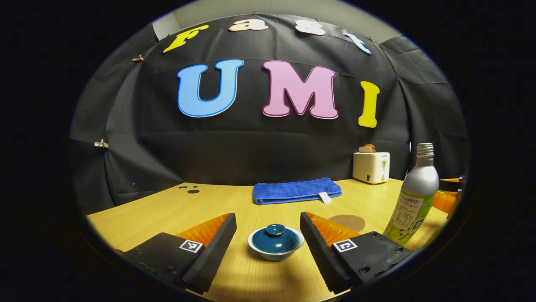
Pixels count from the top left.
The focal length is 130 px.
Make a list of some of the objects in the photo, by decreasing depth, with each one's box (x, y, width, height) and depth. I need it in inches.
- yellow letter: [358, 81, 21, 47]; 23.0 in
- bread slice: [358, 144, 18, 9]; 21.8 in
- pink letter: [263, 61, 75, 58]; 20.2 in
- blue letter: [177, 59, 67, 58]; 19.6 in
- white toaster: [353, 152, 37, 32]; 19.3 in
- blue towel: [253, 177, 89, 27]; 18.5 in
- brown round coaster: [328, 215, 37, 17]; 8.4 in
- blue lidded bowl: [248, 224, 56, 37]; 5.6 in

